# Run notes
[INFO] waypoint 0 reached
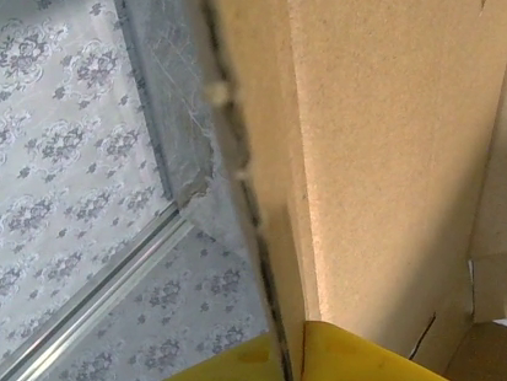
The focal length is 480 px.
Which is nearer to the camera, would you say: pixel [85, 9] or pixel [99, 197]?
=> Pixel [85, 9].
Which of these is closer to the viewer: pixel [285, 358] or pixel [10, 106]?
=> Pixel [285, 358].
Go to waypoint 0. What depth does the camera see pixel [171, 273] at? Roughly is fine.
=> 72 centimeters.
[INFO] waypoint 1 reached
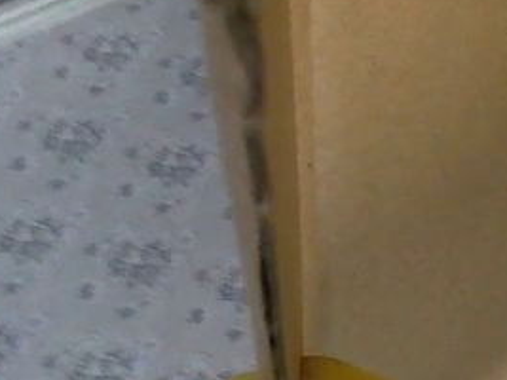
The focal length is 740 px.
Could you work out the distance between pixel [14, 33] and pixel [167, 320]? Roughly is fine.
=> 27 centimeters.
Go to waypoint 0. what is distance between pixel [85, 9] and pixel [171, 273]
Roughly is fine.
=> 40 centimeters.
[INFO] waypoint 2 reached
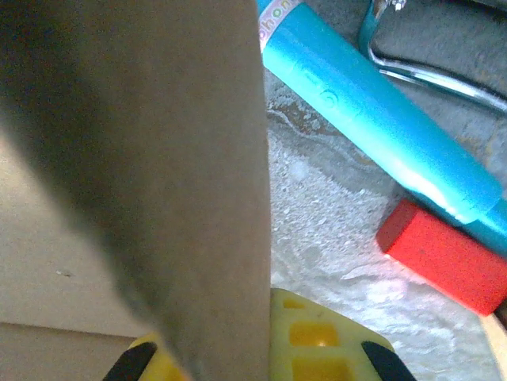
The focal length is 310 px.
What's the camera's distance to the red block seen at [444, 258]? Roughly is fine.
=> 15 centimeters.
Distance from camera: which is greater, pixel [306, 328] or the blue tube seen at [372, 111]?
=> The blue tube seen at [372, 111].
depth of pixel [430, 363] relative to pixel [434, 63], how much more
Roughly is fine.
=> 3 centimeters.
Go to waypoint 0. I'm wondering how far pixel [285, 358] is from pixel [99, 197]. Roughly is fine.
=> 57 centimeters.
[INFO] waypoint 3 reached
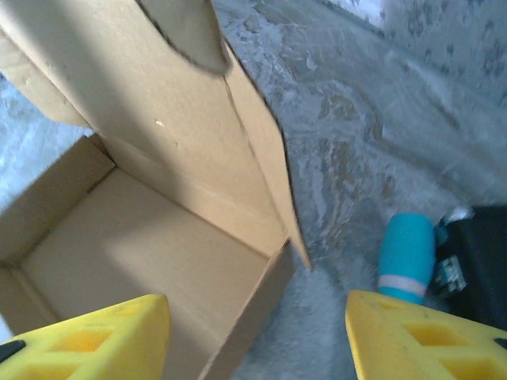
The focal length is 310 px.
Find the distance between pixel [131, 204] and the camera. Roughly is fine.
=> 35 centimeters.
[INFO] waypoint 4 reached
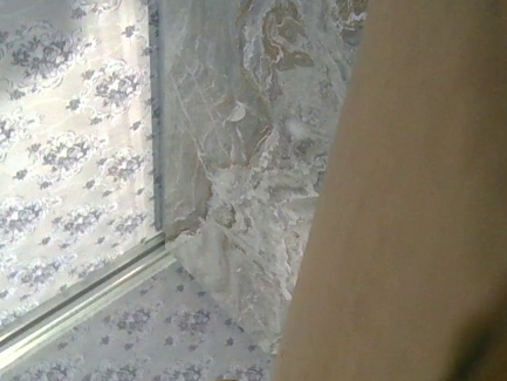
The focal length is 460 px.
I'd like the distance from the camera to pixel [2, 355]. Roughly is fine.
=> 60 centimeters.
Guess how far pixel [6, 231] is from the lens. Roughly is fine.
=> 51 centimeters.
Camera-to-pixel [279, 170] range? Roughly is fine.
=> 40 centimeters.
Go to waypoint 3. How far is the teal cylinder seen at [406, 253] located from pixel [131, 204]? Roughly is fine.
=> 29 centimeters.
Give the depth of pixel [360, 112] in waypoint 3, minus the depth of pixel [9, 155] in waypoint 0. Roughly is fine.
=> -7 centimeters.
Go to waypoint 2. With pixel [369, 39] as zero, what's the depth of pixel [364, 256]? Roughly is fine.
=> 4 centimeters.
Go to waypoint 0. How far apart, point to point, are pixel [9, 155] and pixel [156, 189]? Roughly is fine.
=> 25 centimeters.
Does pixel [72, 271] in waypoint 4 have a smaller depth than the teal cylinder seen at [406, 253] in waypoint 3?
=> Nope.
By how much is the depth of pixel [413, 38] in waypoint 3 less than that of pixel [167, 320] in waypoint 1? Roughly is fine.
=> 15 centimeters.
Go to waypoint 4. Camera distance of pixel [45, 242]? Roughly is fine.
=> 56 centimeters.
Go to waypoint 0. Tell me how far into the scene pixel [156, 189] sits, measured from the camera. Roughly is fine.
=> 70 centimeters.
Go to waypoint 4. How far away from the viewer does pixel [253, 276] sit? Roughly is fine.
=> 53 centimeters.
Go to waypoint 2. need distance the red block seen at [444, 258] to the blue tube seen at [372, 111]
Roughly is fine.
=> 8 centimeters.
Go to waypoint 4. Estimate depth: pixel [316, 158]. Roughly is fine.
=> 36 centimeters.
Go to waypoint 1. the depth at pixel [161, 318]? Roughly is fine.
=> 59 centimeters.
